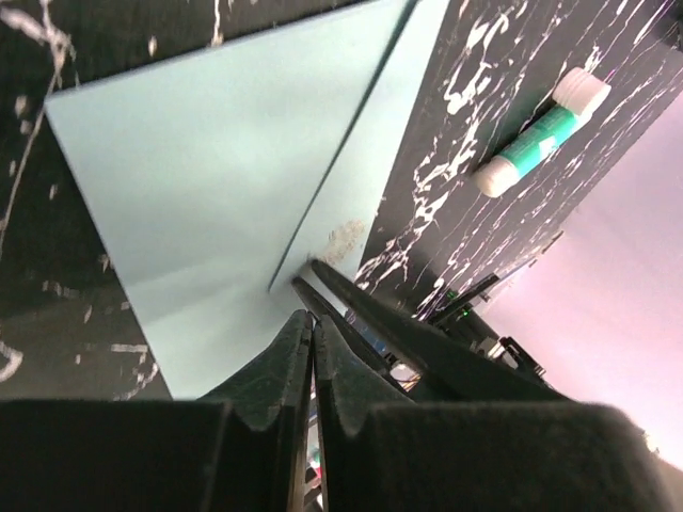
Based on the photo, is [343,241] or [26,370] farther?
[343,241]

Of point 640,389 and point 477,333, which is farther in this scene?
point 640,389

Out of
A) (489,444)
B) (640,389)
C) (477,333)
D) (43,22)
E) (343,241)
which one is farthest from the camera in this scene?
(640,389)

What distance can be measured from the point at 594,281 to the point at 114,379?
77.1 cm

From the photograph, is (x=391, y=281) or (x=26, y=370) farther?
(x=391, y=281)

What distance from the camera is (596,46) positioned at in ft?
0.817

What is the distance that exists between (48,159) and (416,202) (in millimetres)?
181

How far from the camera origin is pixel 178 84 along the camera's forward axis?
94mm

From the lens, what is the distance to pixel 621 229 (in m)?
0.701

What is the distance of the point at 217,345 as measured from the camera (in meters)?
0.197

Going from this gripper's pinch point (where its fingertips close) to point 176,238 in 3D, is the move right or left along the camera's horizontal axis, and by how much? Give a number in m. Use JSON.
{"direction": "left", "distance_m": 0.037}

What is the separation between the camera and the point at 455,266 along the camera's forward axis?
0.422 metres

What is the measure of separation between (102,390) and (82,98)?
11.9cm

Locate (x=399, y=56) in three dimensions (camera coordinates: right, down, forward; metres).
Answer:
(0.017, -0.059, 0.138)

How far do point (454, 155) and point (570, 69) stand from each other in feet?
0.288

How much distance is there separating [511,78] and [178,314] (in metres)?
0.172

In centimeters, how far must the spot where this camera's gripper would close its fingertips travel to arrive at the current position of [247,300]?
4.6

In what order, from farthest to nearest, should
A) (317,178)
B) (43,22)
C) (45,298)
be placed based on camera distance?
(317,178), (45,298), (43,22)

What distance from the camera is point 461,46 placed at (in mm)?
159

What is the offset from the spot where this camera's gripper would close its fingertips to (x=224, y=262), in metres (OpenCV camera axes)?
(-0.029, -0.017, 0.005)

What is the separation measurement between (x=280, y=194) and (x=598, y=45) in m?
0.211

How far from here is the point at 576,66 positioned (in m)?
0.252

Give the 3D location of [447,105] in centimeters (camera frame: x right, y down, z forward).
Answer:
(4.2, -5.9, 18.4)

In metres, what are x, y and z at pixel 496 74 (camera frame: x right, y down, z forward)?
(0.064, -0.075, 0.193)

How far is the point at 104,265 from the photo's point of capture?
117mm

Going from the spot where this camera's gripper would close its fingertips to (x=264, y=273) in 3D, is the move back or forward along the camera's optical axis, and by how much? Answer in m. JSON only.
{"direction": "forward", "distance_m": 0.029}

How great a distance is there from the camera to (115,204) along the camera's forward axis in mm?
105
